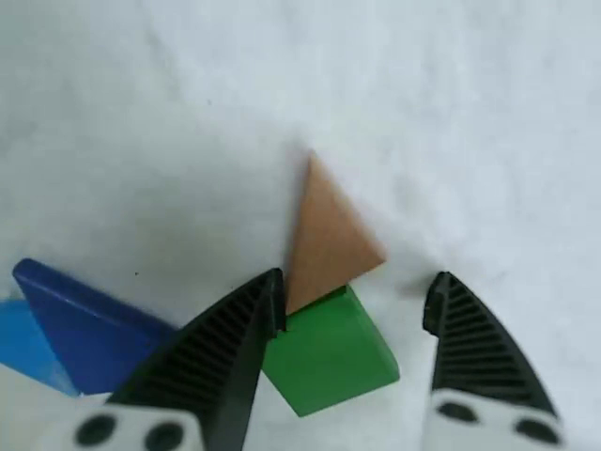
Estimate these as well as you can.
[request] Let me know the depth of the tan triangle at (326, 235). Give it in m.
[reply] 0.112 m
[request] The tan triangle at (326, 235) from the green square at (330, 349), distance, in m?
[reply] 0.036 m
[request] Could you estimate how far point (449, 48) is from the camera, in m?
[reply] 0.094 m
[request] Determine the distance from point (1, 182) to point (573, 355). Give it in m.
[reply] 0.171 m
[request] In the actual world, point (66, 322) is how far from point (201, 144), in m?
[reply] 0.066 m
[request] Where along the depth axis is point (573, 355), counting from the camera, in m?
[reply] 0.129 m
[request] Give me the depth of point (20, 292). Give it in m.
[reply] 0.129 m
[request] Where along the depth axis is the green square at (330, 349), counting from the camera, in m?
[reply] 0.124 m
